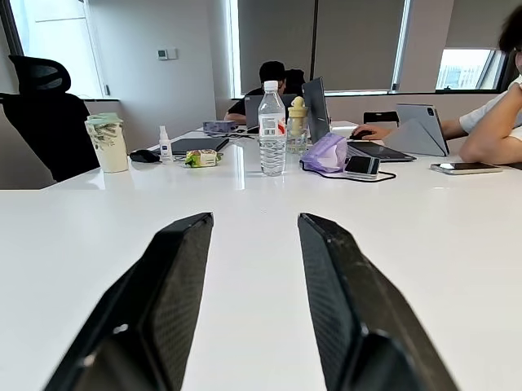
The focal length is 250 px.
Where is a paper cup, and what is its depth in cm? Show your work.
Pixel: (108, 142)
Edges: (102, 113), (110, 172)
Apparent span = sqrt((110 - 102)^2 + (172 - 113)^2) = 60 px
Real span: about 15.5 cm
Distance from the camera = focal length * real span / apparent span = 250 * 15.5 / 60 = 64.6 cm
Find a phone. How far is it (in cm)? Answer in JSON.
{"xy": [458, 168], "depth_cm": 60.6}
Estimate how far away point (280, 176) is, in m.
0.63
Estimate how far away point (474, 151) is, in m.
0.68
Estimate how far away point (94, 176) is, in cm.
66.9
